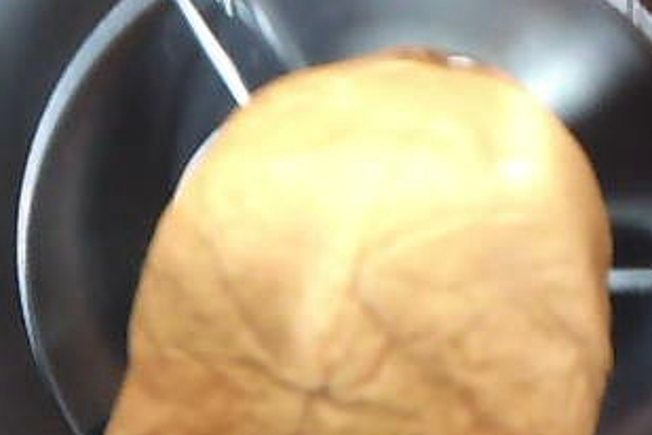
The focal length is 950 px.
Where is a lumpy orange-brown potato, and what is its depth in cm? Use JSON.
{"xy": [359, 402], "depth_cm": 7.6}
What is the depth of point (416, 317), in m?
0.075
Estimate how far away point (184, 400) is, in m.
0.081
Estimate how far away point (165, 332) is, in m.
0.082
